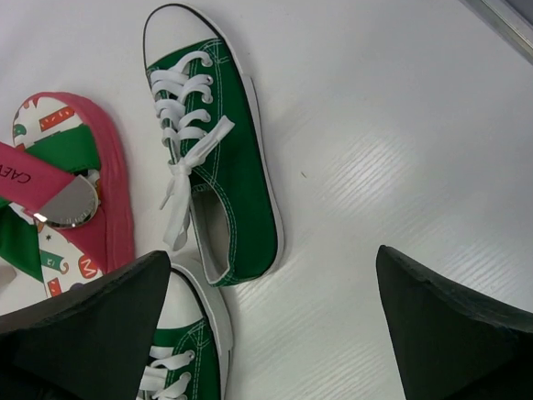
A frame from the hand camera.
1. If a finger tracing straight across the picture must touch the flip-flop near column 61, row 224 before the soft green sneaker near column 204, row 94, does it start from the right or left?
left
2. Suppose a grasp at the current spot misses the soft green sneaker near column 204, row 94. Seen from the camera, which side of the soft green sneaker near column 204, row 94 did the empty grasp land on, left or right?
right
3. Are both of these false from the camera's view: 'the flip-flop near column 61, row 224 is left of the gripper' and 'the gripper is right of the flip-flop near column 61, row 224'?
no
